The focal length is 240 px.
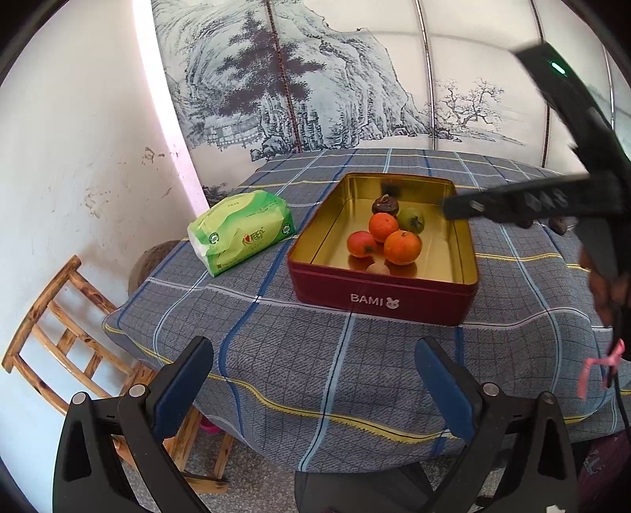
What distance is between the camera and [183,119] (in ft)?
2.518

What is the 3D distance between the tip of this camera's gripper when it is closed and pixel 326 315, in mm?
101

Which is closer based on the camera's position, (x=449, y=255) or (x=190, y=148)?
(x=449, y=255)

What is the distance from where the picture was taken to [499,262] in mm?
239

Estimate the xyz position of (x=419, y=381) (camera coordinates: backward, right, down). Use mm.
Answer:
(-161, 81, 87)

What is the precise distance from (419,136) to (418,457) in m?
0.897

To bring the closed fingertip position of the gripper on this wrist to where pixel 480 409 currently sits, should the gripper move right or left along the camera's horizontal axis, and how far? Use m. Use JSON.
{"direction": "right", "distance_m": 0.052}

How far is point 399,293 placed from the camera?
7.49 inches

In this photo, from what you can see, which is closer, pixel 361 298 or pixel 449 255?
pixel 361 298

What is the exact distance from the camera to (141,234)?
2.575 feet

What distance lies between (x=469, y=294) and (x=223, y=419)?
0.278 m

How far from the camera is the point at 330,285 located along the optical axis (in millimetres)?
215

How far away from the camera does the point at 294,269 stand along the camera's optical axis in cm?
22.1

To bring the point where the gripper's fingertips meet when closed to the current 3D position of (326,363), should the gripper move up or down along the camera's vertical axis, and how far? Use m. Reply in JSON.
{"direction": "down", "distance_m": 0.044}

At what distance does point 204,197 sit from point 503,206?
1.156m

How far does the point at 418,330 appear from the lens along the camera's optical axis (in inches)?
7.76

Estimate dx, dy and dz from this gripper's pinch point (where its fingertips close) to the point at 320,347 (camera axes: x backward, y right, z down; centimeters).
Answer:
(-7.3, 0.6, 3.4)

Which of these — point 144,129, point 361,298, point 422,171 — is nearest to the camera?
point 361,298

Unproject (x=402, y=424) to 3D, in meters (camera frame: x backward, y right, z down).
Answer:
(-0.143, 0.066, 0.115)

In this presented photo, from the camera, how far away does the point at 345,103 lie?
68.6 centimetres

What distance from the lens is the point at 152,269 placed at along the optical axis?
0.754 meters

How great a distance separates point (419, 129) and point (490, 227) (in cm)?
59.8

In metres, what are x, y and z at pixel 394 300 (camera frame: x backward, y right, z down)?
(-0.198, 0.069, 0.027)

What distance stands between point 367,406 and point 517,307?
0.184 metres

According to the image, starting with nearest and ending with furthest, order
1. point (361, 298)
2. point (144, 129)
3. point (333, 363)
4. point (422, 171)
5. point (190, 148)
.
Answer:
point (333, 363), point (361, 298), point (422, 171), point (144, 129), point (190, 148)

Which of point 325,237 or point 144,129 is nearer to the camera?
point 325,237

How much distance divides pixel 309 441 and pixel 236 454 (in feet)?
2.298
